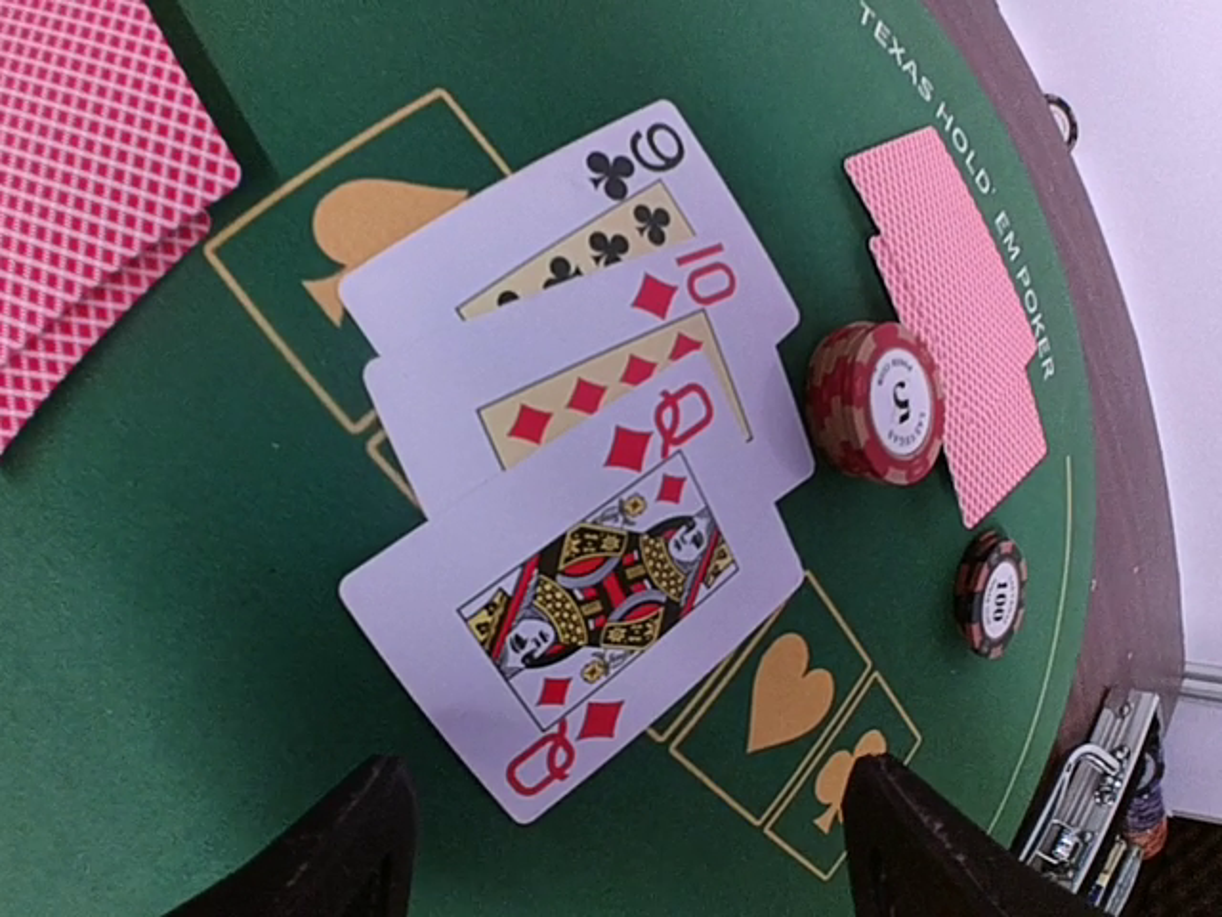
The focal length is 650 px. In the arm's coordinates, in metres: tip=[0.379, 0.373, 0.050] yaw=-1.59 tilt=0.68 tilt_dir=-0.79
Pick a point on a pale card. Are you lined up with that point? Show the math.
Pale card: pixel (545, 616)
Spot straight below the gripper: (552, 738)
Offset right in the picture ≈ 0.000 m
Offset up in the picture ≈ 0.026 m
Picture right, in the arm's axes = (cos(yaw), sin(yaw)) = (cos(-1.59), sin(-1.59)) = (-0.019, -1.000)
Picture up, in the arm's axes = (-sin(yaw), cos(yaw)) = (1.000, -0.019)
Move = offset right × picture right + offset up × picture up = 0.000 × (-0.019, -1.000) + 0.026 × (1.000, -0.019) = (0.026, 0.000) m
Goal = tip + move = (0.379, 0.373) + (0.026, 0.000) = (0.405, 0.373) m
Distance to move = √(0.026² + 0.000²) = 0.026 m
Lined up (within 0.02 m)? 0.026 ≥ 0.02, so no
